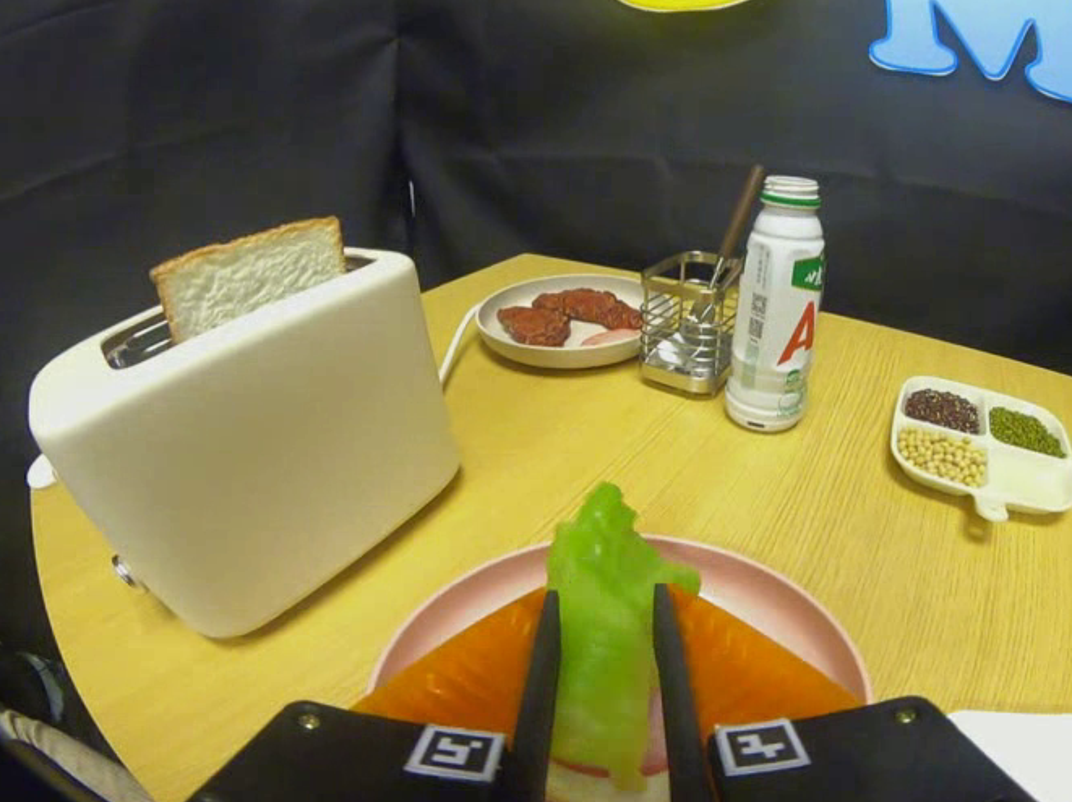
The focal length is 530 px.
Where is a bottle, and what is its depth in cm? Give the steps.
Pixel: (777, 307)
Opposite edges: (738, 298), (817, 310)
Size in the image = sqrt((817 - 738)^2 + (310 - 298)^2) = 80 px
Real size ≈ 5.5 cm
Depth = focal length * real size / size in the image = 530 * 5.5 / 80 = 36.4 cm
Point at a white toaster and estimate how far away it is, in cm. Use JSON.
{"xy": [247, 452], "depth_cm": 20.4}
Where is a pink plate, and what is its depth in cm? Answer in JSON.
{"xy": [790, 606], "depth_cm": 22.5}
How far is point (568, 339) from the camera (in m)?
0.546
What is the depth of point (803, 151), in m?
0.590
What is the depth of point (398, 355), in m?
0.272
